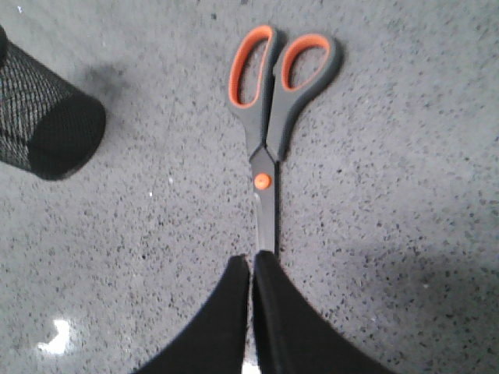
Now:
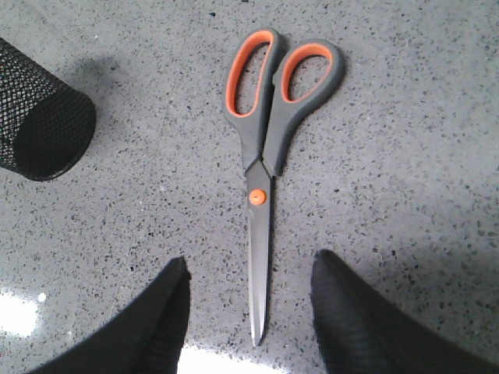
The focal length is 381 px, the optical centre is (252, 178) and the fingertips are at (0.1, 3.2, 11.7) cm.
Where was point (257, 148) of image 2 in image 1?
[260, 135]
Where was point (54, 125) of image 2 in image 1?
[66, 126]
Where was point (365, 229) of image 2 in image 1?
[368, 205]
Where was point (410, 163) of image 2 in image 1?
[410, 140]
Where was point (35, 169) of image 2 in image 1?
[49, 169]
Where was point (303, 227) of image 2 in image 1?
[308, 208]
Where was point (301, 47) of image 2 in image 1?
[299, 39]
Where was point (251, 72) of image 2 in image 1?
[252, 66]
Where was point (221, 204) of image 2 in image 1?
[227, 191]
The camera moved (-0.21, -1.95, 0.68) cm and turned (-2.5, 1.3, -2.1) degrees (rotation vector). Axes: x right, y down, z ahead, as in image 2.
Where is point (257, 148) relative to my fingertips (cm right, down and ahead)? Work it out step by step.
Match in image 1: (260, 135)
Lens distortion: small
With the camera's turn undone = (260, 135) rotated by (2.5, -1.3, 2.1) degrees = (253, 118)
Shift in y = 118 - 148 = -30 px
Pixels from centre = 118 - 178 = -60 px
Depth = (focal length * move down - pixels from centre * move ahead) / shift = (381 * (-1.95) - (-60) * 0.68) / (-30) = (-742.95 - (-40.8)) / (-30) = -702.15 / (-30) = 23.4 cm
Right of the camera = (x - centre x) * depth / focal length = (257 - 252) * 23.4 / 381 = 0.3 cm
Down from the camera = (y - centre y) * depth / focal length = (148 - 178) * 23.4 / 381 = -1.8 cm
From the fingertips = (right, down, depth) - fingertips = (0.3, -1.8, 23.4) - (0.1, 3.2, 11.7) = (0.2, -5.0, 11.7) cm
Between the fingers? no
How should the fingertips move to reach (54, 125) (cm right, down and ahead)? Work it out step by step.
Match in image 1: (66, 126)
Lens distortion: small
With the camera's turn undone = (66, 126) rotated by (2.5, -1.3, 2.1) degrees = (56, 101)
Shift in y = 101 - 125 = -24 px
Pixels from centre = 101 - 178 = -77 px
Depth = (focal length * move down - pixels from centre * move ahead) / shift = (381 * (-1.95) - (-77) * 0.68) / (-24) = (-742.95 - (-52.36)) / (-24) = -690.59 / (-24) = 28.8 cm
Right of the camera: about -14.8 cm
Down from the camera: about -4.0 cm
From the fingertips = (right, down, depth) - fingertips = (-14.8, -4.0, 28.8) - (0.1, 3.2, 11.7) = (-14.9, -7.2, 17.1) cm
Between the fingers? no
